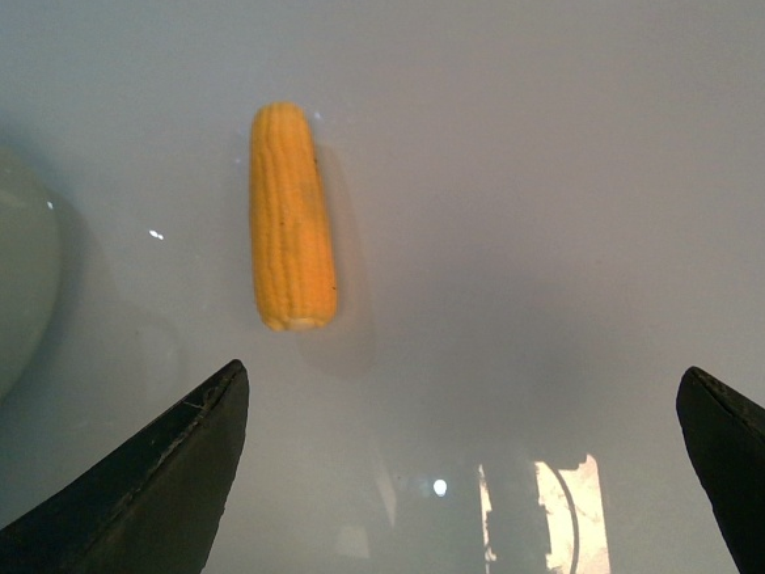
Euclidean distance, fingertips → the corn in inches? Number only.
9.5

